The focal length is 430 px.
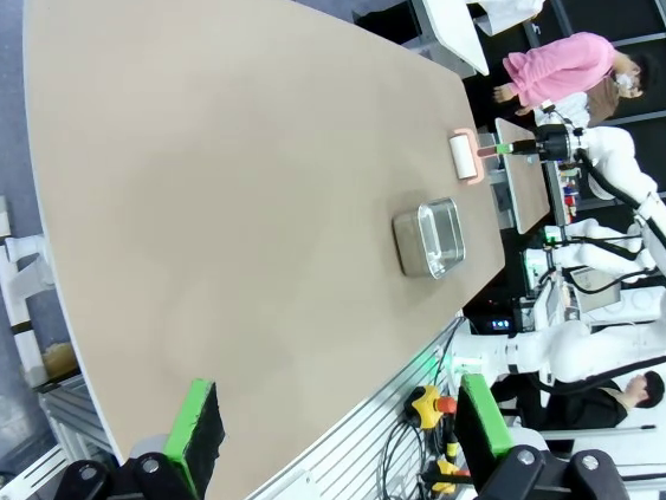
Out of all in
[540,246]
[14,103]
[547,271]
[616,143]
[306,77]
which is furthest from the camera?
[540,246]

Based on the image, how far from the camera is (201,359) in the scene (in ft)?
1.249

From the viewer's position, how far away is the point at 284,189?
0.509 meters

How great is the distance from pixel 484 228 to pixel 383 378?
0.652 metres

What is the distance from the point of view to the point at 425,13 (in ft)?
3.904

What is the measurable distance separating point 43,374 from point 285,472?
806mm

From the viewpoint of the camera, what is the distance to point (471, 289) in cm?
96.7

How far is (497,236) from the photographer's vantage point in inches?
47.85

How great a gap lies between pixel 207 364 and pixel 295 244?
186 mm

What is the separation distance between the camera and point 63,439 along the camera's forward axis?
0.869 metres

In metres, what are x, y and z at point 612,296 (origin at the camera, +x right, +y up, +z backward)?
(2.122, -0.329, -2.779)

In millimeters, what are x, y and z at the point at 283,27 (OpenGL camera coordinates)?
(-70, 318, -556)

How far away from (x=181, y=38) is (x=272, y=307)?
31.6 centimetres

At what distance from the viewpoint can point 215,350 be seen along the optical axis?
0.396 metres

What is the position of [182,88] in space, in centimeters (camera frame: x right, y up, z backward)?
(-15.5, 17.0, -40.8)

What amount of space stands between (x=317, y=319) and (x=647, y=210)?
2.562ft

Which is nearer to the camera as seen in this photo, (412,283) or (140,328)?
(140,328)

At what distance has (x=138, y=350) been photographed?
1.090 ft

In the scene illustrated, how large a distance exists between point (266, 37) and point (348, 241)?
0.305 meters

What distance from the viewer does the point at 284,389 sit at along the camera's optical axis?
457 mm

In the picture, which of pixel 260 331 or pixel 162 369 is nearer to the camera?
pixel 162 369

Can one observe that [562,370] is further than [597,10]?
No

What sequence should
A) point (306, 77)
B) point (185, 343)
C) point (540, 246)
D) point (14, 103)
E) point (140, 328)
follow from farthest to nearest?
1. point (540, 246)
2. point (14, 103)
3. point (306, 77)
4. point (185, 343)
5. point (140, 328)
